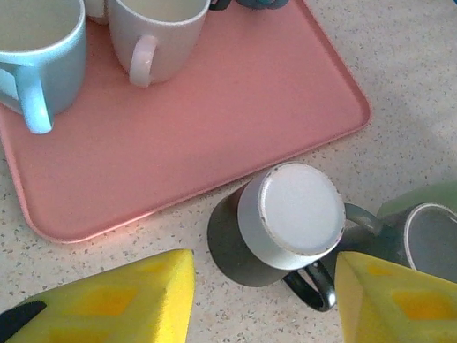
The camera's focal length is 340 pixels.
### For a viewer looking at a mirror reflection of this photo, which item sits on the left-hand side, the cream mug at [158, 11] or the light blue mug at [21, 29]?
the cream mug

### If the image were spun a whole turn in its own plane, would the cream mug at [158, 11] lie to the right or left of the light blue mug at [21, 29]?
right

